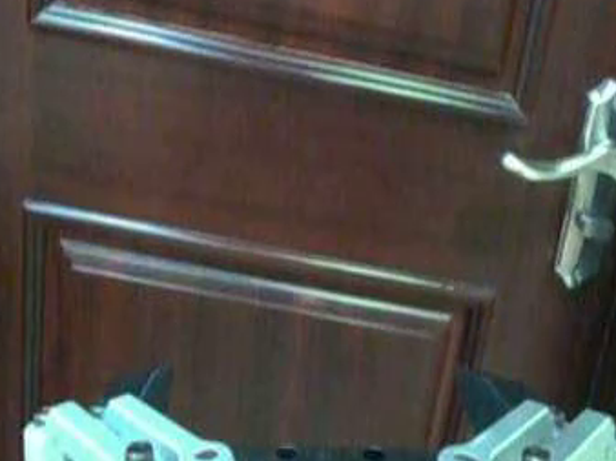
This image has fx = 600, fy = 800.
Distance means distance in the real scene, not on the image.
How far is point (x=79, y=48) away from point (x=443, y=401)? 0.44 m
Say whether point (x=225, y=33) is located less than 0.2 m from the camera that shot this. No
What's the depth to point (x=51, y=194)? 0.54 m
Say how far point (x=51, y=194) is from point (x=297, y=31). 0.26 m
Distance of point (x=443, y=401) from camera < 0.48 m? No
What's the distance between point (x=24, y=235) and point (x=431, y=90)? 0.39 m
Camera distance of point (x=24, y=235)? 0.55 m
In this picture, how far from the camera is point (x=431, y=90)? 0.53 m
